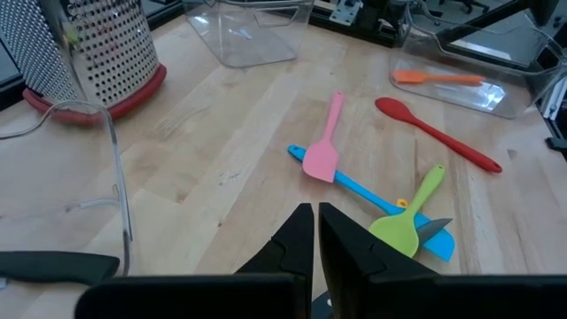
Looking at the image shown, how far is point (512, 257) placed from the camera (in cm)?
29.4

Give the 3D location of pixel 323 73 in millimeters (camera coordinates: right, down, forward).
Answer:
(67, -158, 504)

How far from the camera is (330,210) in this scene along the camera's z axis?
0.321 ft

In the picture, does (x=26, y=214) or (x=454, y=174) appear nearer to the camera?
(x=26, y=214)

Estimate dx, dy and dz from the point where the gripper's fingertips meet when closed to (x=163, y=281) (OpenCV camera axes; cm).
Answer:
(-2.5, -0.4, -7.4)

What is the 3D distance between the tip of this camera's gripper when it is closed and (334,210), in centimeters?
1.4

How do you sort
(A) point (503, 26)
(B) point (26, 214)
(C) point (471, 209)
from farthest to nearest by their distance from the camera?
(A) point (503, 26) → (C) point (471, 209) → (B) point (26, 214)

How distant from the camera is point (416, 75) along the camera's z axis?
1.744 feet

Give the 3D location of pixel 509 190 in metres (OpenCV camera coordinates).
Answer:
(0.288, 0.034, 0.365)

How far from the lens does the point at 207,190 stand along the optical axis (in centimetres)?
29.7

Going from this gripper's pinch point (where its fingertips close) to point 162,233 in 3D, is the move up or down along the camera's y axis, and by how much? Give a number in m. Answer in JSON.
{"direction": "down", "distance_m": 0.044}

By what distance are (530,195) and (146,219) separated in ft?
1.488

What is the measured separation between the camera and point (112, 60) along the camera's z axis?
31.5 centimetres

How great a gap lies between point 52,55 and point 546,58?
2.454ft

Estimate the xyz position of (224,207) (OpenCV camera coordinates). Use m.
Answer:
(-0.061, 0.044, 0.285)

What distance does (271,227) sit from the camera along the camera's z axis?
27.8 cm

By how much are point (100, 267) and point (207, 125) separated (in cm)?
20.1

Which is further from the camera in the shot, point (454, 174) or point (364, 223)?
point (454, 174)

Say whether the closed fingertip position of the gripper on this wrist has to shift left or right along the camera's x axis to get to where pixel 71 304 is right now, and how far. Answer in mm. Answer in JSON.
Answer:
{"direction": "left", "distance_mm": 167}

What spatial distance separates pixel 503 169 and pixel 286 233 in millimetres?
435

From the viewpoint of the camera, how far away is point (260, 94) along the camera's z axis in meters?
0.431

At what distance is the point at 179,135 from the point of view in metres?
0.347

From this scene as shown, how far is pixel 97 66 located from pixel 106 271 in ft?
0.696

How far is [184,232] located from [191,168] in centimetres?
7.8

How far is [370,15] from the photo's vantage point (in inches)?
24.61

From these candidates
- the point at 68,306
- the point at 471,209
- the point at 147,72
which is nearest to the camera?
the point at 68,306

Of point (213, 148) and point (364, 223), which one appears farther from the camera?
point (213, 148)
